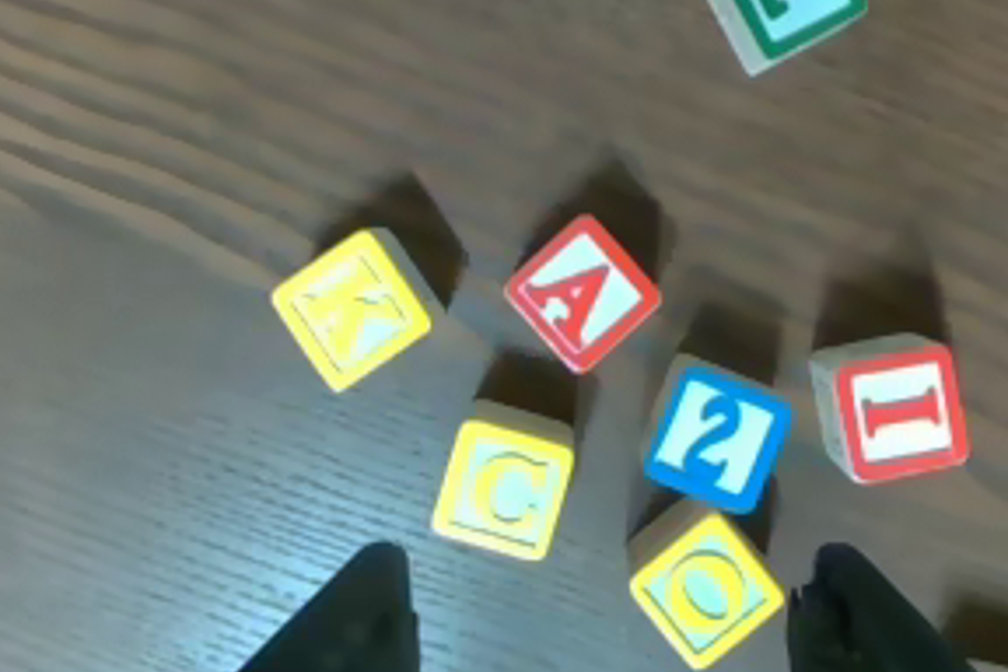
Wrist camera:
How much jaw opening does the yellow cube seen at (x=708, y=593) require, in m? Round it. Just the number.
0.03
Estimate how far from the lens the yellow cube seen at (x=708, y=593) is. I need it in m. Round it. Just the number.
0.28
